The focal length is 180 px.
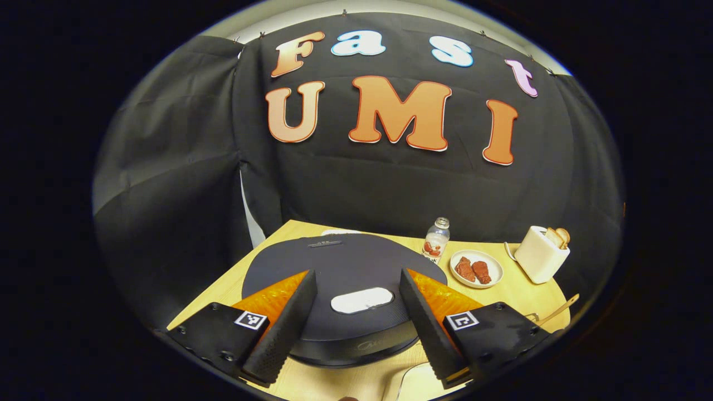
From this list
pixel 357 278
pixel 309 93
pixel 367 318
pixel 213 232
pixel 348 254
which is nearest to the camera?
pixel 367 318

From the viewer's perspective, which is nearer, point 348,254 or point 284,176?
point 348,254

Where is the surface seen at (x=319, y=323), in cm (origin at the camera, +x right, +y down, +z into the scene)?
(-2.8, 10.3, 10.3)

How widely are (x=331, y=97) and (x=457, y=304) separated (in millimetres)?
735

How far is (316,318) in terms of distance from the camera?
0.11m

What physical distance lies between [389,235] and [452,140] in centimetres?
49.4

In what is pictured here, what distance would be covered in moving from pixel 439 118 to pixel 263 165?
33.55 inches

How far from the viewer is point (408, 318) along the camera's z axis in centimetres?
10.7

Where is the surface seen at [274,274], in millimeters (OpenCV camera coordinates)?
(-89, 87, 163)

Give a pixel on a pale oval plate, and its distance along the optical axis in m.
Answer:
[362,299], 0.131 m

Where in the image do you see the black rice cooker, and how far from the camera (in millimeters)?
(340, 267), 184 millimeters

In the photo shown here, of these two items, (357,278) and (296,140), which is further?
(296,140)

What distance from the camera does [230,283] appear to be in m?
0.36

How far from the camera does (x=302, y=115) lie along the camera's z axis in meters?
0.63

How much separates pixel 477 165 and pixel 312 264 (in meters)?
0.66

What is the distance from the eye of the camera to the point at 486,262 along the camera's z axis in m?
0.47

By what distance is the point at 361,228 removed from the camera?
0.77 meters

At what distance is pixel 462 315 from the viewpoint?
62mm

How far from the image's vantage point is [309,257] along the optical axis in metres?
0.20
